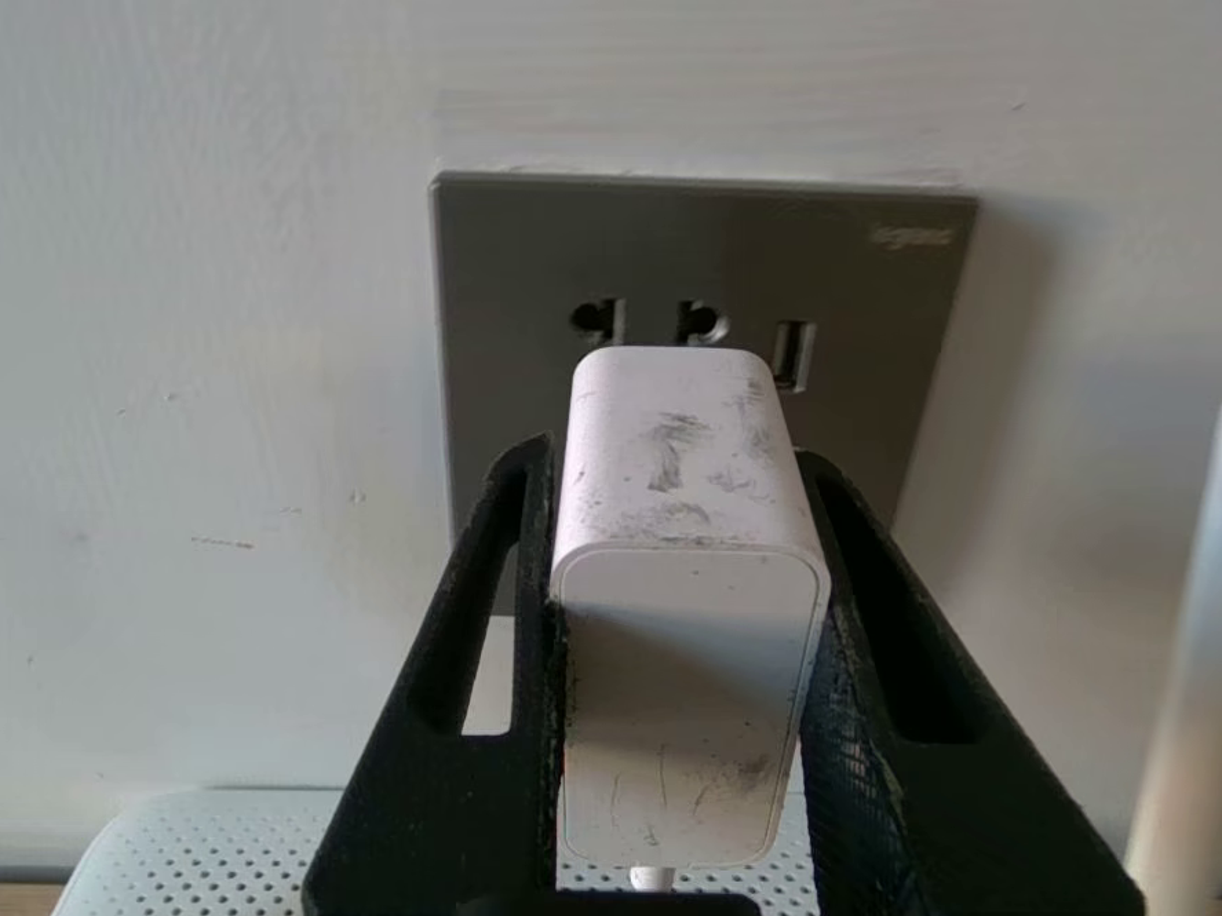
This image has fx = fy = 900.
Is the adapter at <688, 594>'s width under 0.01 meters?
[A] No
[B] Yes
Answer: [A]
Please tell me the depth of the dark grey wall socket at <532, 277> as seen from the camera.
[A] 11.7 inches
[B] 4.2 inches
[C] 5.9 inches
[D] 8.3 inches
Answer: [C]
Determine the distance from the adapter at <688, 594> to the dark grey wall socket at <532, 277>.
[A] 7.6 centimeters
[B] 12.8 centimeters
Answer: [A]
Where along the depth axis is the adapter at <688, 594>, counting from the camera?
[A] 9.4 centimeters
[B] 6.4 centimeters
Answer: [A]
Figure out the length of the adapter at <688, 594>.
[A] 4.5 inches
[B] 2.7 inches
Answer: [B]
